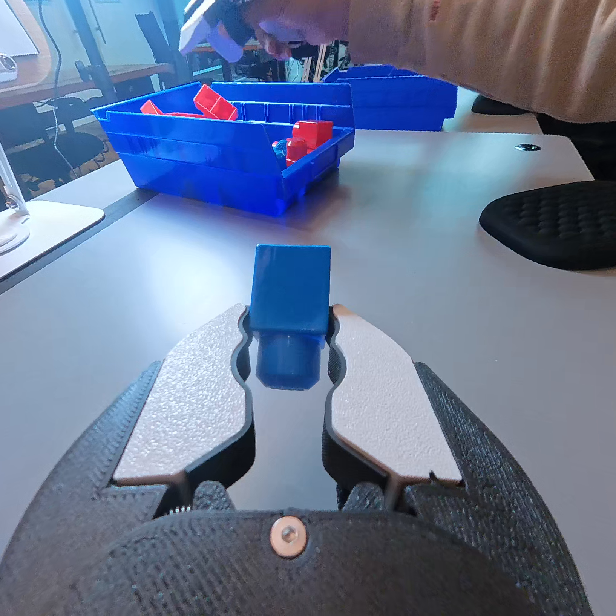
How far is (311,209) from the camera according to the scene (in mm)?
398

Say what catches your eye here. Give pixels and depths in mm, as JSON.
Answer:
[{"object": "blue bin", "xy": [203, 155], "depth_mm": 365}, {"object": "single blue block", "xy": [291, 288], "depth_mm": 120}, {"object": "grey table", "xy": [457, 358], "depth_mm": 217}]

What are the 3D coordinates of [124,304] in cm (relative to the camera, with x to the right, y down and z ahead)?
(-16.8, -0.3, 26.9)

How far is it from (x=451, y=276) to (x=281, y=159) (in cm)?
23.3

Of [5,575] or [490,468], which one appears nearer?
[5,575]

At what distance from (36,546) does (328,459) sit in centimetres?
5.8

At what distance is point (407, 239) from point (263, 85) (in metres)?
0.36

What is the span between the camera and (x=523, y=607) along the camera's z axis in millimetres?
42

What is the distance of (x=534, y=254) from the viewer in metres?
0.29

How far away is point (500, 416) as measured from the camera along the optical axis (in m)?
0.18

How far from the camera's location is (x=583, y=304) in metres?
0.26

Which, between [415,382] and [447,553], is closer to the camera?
[447,553]

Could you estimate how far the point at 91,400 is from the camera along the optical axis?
196 mm

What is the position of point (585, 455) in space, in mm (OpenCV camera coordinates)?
(148, 80, 167)

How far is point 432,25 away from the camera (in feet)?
1.10

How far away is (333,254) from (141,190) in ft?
1.12

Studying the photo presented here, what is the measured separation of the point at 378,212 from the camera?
38.3cm

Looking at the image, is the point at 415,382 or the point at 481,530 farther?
the point at 415,382
